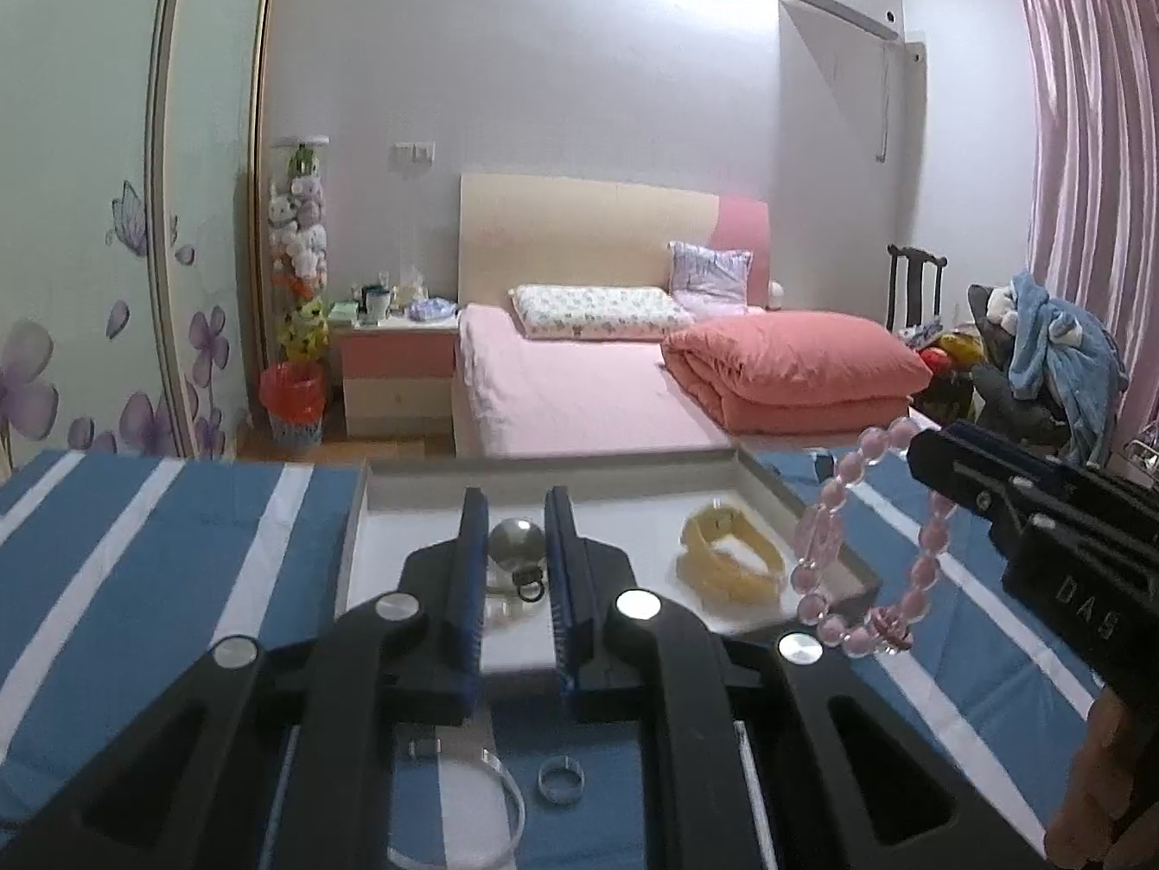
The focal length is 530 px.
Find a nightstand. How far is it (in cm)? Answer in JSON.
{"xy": [396, 367], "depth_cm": 199.2}
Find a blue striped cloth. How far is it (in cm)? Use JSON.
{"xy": [151, 573], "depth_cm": 28.3}
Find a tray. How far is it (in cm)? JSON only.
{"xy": [631, 503], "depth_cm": 42.0}
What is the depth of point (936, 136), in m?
2.148
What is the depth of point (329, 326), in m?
1.973
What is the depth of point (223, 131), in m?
1.579
